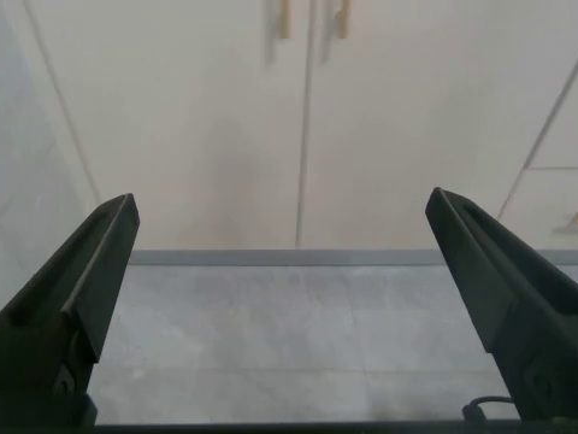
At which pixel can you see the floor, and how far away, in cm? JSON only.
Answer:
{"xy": [292, 338], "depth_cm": 81.6}

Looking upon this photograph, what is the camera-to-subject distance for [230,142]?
0.655 metres

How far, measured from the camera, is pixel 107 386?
71.9 cm

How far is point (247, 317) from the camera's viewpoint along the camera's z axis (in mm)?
841

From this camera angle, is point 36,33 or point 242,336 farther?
point 242,336

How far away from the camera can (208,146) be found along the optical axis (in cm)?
65.5

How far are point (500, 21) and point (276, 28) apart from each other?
312 millimetres

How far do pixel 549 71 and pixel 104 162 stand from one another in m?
0.732

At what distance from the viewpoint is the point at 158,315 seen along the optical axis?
832 millimetres

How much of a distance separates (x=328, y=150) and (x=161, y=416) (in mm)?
571

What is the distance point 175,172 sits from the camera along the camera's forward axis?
0.684 meters

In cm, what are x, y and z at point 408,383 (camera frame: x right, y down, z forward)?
(23.1, 32.3, 76.4)

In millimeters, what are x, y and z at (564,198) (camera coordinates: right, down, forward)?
(535, -36, 793)

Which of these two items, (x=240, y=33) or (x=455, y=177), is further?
(x=455, y=177)

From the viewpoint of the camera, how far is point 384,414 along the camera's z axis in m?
0.726

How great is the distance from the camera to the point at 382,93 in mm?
620

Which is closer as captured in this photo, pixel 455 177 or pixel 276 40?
pixel 276 40

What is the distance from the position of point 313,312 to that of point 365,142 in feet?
1.280
